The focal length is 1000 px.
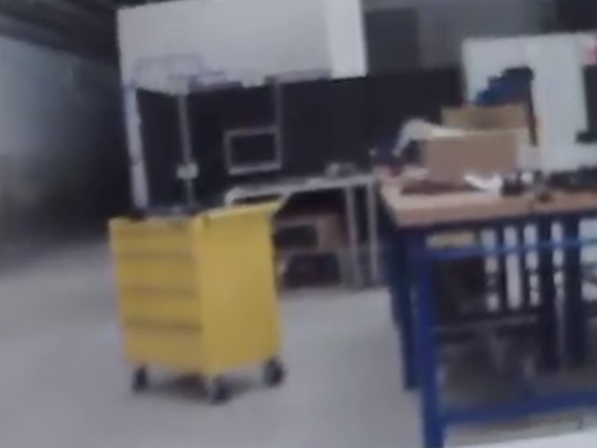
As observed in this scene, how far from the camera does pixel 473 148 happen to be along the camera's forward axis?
381.7 centimetres

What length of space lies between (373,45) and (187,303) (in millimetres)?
3085

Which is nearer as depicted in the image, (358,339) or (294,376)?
(294,376)

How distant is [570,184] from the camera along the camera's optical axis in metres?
3.24

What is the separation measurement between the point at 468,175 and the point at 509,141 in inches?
8.90

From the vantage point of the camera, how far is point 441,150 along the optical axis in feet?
12.79

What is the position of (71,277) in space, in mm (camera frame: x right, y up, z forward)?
(-2048, -479, 8770)

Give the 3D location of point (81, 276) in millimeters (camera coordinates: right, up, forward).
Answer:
(-1960, -466, 8831)

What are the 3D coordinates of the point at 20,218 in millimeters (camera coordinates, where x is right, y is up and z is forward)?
(-2702, 63, 9374)

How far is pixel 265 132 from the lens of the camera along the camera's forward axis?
7.93m

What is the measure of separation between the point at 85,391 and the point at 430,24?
140.24 inches

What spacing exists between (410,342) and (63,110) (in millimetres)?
6211

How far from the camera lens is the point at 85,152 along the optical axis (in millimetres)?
10265

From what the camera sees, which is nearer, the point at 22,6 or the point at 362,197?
the point at 362,197

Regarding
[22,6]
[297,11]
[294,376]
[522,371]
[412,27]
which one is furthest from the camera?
[22,6]

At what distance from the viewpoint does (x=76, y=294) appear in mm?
8132

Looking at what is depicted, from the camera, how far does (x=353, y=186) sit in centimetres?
769.2

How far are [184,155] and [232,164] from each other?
44.9cm

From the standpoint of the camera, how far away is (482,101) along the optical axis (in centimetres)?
429.5

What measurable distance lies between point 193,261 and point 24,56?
5698mm

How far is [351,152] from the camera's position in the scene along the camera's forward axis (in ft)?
25.13

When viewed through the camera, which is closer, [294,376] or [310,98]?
[294,376]

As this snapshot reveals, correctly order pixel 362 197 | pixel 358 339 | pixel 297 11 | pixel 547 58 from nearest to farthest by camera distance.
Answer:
pixel 547 58, pixel 358 339, pixel 362 197, pixel 297 11
